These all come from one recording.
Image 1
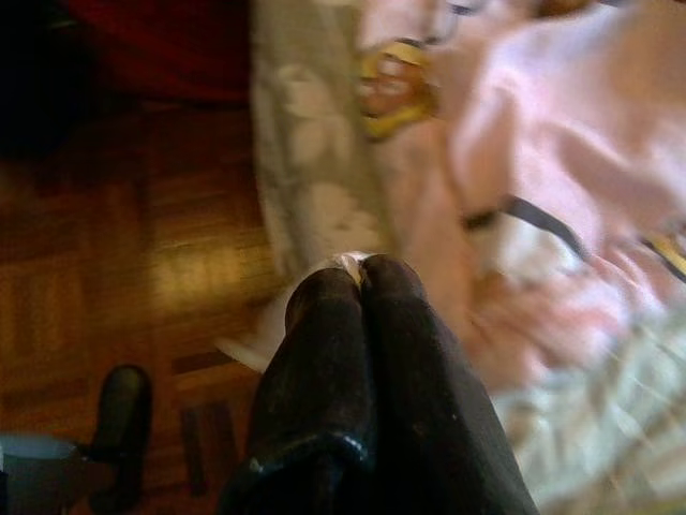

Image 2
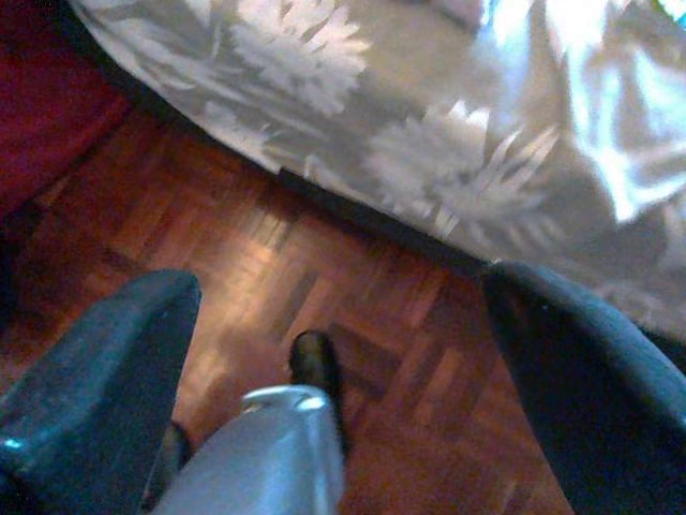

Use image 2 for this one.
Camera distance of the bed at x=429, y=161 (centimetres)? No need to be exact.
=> About 38 cm
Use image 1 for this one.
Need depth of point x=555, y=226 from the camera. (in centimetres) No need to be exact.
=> About 22 cm
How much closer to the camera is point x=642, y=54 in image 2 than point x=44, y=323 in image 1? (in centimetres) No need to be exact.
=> 44 cm
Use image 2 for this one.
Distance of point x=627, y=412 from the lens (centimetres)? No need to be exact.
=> About 6 cm
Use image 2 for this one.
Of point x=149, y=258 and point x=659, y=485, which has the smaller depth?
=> Point x=659, y=485
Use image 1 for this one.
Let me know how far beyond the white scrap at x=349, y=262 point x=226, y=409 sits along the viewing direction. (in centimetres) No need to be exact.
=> About 56 cm
